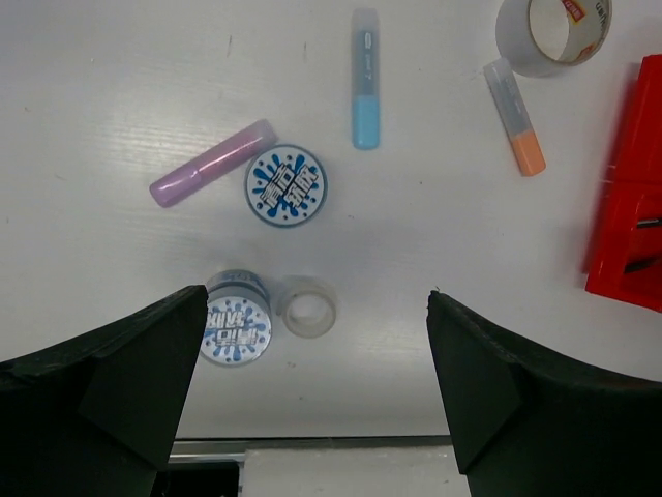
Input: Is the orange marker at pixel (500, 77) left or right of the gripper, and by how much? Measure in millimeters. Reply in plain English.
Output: Lining my fingers up with the orange marker at pixel (500, 77) takes a sideways move of 164 millimeters to the right.
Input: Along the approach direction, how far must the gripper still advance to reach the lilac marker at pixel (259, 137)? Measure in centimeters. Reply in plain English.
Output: To be level with the lilac marker at pixel (259, 137), the gripper must still advance 22.1 centimeters.
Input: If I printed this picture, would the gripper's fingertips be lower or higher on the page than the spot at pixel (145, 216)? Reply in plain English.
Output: The gripper's fingertips are lower in the picture.
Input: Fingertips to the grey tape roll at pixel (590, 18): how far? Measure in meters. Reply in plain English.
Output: The grey tape roll at pixel (590, 18) lies roughly 0.404 meters from the fingertips.
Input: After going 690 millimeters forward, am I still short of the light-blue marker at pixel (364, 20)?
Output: no
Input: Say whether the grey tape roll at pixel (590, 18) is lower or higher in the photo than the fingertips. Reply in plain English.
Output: In the photo, the grey tape roll at pixel (590, 18) appears higher than the fingertips.
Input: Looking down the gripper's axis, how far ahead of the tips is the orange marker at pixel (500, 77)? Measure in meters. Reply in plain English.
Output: Depth-wise, along the approach, the orange marker at pixel (500, 77) lies in front of the fingers by 0.291 meters.
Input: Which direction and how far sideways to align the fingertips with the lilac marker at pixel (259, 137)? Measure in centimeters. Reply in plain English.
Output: Measured left/right from the fingertips, the lilac marker at pixel (259, 137) sits 5.9 centimeters to the left.
